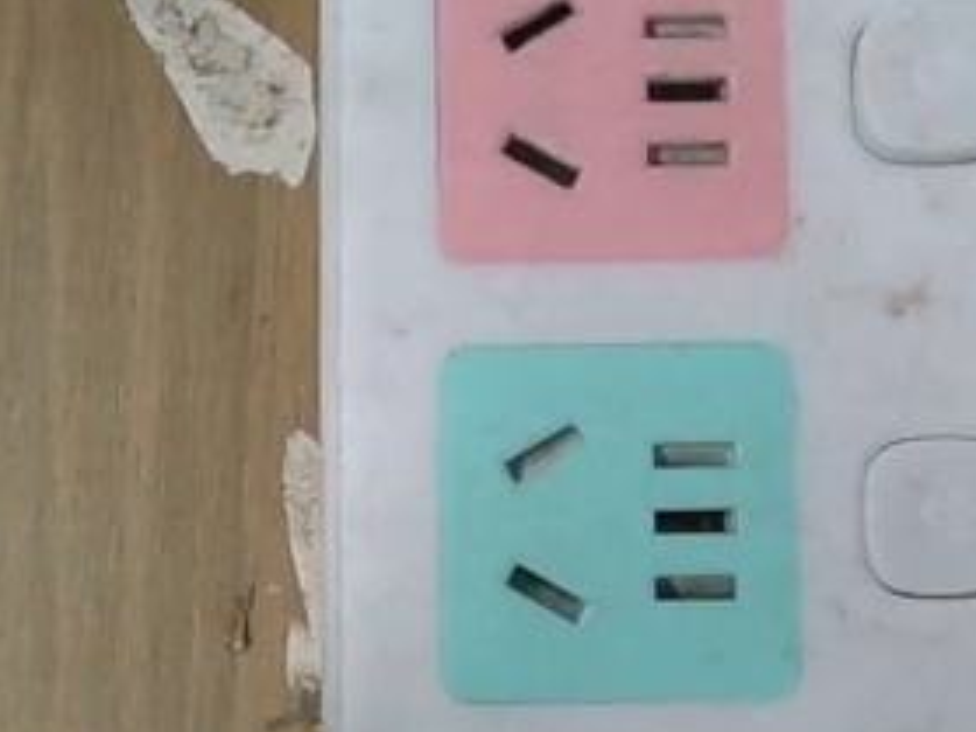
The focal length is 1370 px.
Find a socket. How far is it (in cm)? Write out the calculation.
Pixel: (610, 50)
Edges: (440, 94), (786, 88)
Size in the image = √((786 − 440)² + (94 − 88)²) = 346 px
Actual size ≈ 3.4 cm
Distance = focal length × actual size / size in the image = 1370 × 3.4 / 346 = 13.5 cm
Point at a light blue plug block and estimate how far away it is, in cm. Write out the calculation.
Pixel: (617, 551)
Edges: (614, 349), (621, 702)
Size in the image = √((621 − 614)² + (702 − 349)²) = 353 px
Actual size ≈ 3.3 cm
Distance = focal length × actual size / size in the image = 1370 × 3.3 / 353 = 12.8 cm
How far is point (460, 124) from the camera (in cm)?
13.3
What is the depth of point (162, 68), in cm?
16.4
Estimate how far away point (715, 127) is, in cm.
13.2
